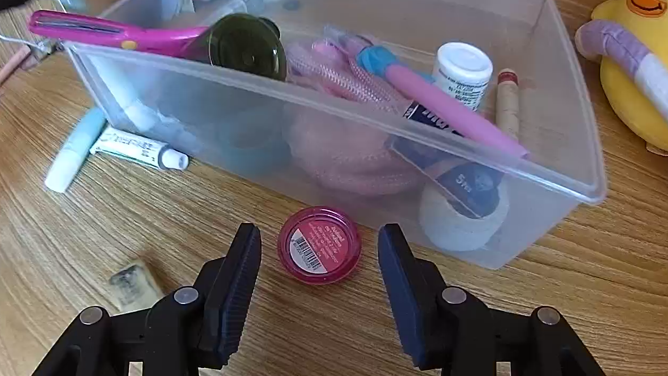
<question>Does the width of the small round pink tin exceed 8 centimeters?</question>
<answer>no</answer>
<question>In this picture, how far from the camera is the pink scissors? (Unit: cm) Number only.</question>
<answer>14.3</answer>
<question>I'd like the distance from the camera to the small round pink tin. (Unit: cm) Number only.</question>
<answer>13.3</answer>
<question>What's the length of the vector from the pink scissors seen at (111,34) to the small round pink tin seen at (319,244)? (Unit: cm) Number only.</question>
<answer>15.1</answer>
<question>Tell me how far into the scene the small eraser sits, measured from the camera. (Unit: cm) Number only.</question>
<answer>12.5</answer>
